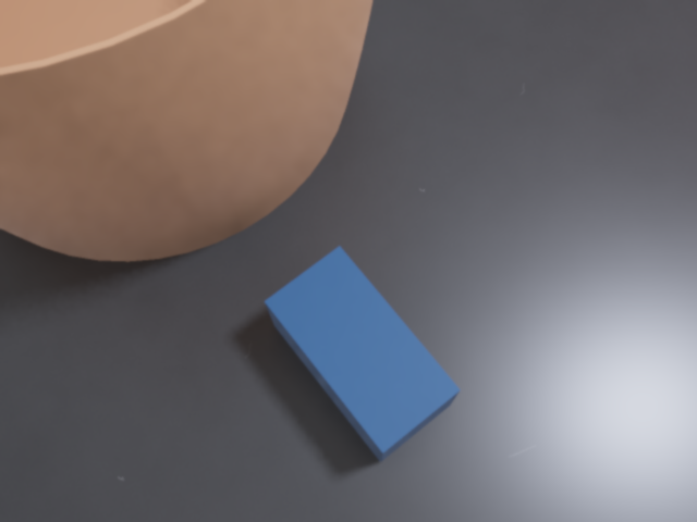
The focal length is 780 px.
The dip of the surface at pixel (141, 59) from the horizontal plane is 88 degrees.
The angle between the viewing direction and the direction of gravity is 19 degrees.
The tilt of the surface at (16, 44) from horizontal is 0 degrees.
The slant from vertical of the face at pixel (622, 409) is 90 degrees.
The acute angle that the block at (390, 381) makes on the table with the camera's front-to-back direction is 35 degrees.
